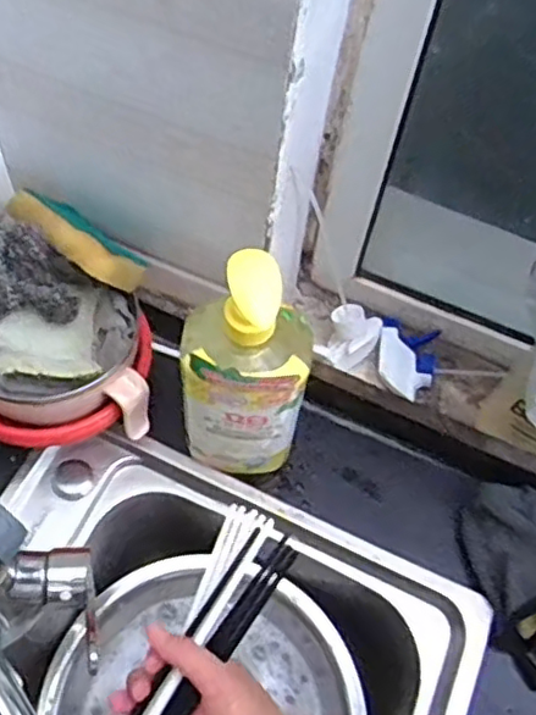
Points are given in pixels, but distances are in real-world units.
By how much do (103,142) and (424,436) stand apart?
0.37 metres

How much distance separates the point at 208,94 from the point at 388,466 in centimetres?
37.0

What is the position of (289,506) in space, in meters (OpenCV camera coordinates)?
(0.019, 0.131, 0.654)

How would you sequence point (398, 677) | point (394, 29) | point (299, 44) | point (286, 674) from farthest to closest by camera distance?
point (286, 674) → point (398, 677) → point (394, 29) → point (299, 44)

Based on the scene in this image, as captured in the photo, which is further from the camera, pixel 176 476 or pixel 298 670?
pixel 298 670

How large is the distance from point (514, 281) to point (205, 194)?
1.290ft

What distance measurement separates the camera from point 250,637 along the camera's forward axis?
0.75m

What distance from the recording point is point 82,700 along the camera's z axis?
0.71m

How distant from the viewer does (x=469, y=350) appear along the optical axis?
2.472 ft

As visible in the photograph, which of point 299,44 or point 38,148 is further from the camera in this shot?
point 38,148

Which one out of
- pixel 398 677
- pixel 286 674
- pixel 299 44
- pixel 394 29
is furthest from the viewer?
pixel 286 674

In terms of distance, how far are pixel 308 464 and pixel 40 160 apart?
357 millimetres

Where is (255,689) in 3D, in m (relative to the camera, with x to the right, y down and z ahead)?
(-0.008, 0.197, 0.442)

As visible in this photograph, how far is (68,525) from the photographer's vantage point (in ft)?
2.11

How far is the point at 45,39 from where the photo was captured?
487 millimetres

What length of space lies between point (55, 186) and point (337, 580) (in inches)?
16.56

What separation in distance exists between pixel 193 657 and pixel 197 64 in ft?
1.20

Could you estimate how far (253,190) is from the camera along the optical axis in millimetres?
527

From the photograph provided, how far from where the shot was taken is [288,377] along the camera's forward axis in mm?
513

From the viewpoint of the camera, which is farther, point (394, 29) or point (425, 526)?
point (425, 526)

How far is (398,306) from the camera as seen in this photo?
2.422 ft

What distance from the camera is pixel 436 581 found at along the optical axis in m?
0.64

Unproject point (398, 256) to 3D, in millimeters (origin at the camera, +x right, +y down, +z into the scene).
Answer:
(137, -107, 782)
